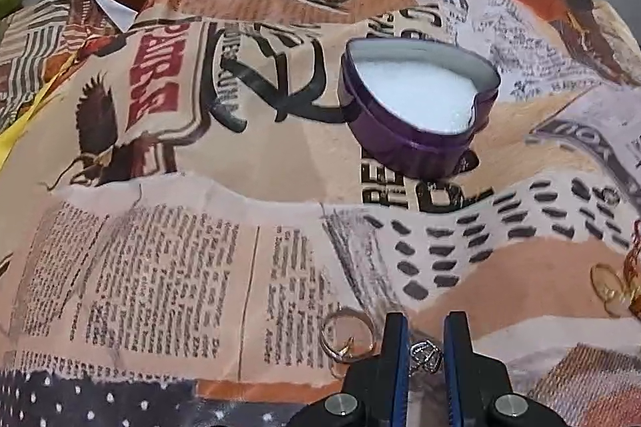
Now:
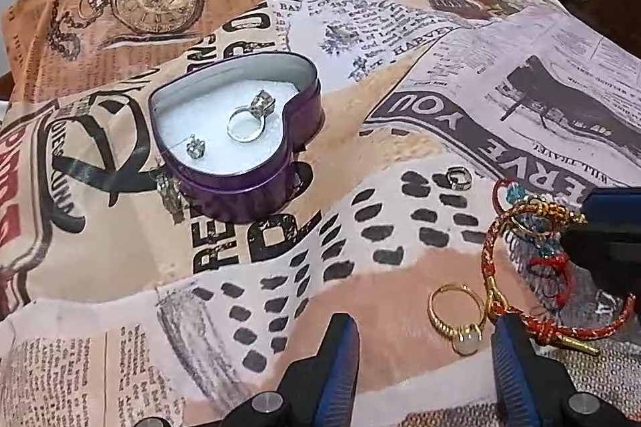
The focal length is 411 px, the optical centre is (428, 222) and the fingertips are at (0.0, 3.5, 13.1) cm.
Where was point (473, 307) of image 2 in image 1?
[620, 289]
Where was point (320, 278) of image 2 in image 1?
[504, 235]
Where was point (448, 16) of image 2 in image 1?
[593, 71]
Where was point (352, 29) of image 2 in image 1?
[513, 55]
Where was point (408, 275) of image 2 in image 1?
[577, 249]
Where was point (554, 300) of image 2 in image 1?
out of view
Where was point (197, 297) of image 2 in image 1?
[368, 223]
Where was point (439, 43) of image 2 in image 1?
[592, 91]
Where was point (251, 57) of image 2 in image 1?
[443, 46]
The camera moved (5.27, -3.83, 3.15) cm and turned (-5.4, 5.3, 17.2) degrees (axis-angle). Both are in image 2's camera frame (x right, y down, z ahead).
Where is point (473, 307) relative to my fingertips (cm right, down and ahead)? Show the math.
In image 1: (620, 289)
Lens distortion: significant, but it mostly cancels in the depth
Corrected for the turn = (620, 289) rotated by (5.4, -5.3, -17.2) degrees = (580, 197)
Disparity in y = 197 − 307 = -110 px
Pixels from centre = 197 − 222 = -25 px
Depth = (focal length × move down − pixels from centre × move ahead) ÷ disparity = (411 × (-3.83) − (-25) × 3.15) ÷ (-110) = (-1574.13 − (-78.75)) ÷ (-110) = -1495.38 ÷ (-110) = 13.6 cm
Right of the camera = (x − centre x) × depth ÷ focal length = (473 − 428) × 13.6 ÷ 411 = 1.5 cm
Down from the camera = (y − centre y) × depth ÷ focal length = (307 − 222) × 13.6 ÷ 411 = 2.8 cm
From the fingertips = (right, down, depth) − fingertips = (1.5, 2.8, 13.6) − (0.0, 3.5, 13.1) = (1.5, -0.7, 0.5) cm
Between the fingers? maybe
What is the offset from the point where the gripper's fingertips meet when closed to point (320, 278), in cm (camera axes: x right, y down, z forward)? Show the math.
In image 1: (504, 235)
Lens distortion: small
Corrected for the turn = (504, 235) rotated by (5.4, -5.3, -17.2) degrees = (461, 180)
Disparity in x = 461 − 320 = 141 px
Pixels from centre = 461 − 428 = 33 px
Depth = (focal length × move right − pixels from centre × move ahead) ÷ disparity = (411 × 5.27 − 33 × 3.15) ÷ 141 = (2165.97 − 103.95) ÷ 141 = 2062.02 ÷ 141 = 14.6 cm
Right of the camera ≈ -4.0 cm
Down from the camera ≈ 2.1 cm
From the fingertips = (right, down, depth) − fingertips = (-4.0, 2.1, 14.6) − (0.0, 3.5, 13.1) = (-4.0, -1.4, 1.5) cm
Between the fingers? no
